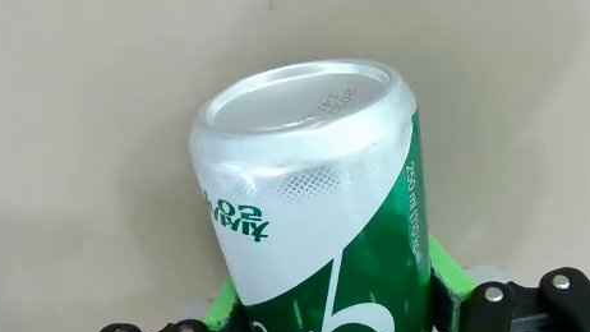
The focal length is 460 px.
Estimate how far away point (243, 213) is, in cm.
9.8
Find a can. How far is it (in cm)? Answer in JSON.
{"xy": [305, 150], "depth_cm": 9.0}
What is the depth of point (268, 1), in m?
0.13
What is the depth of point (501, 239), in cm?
16.9
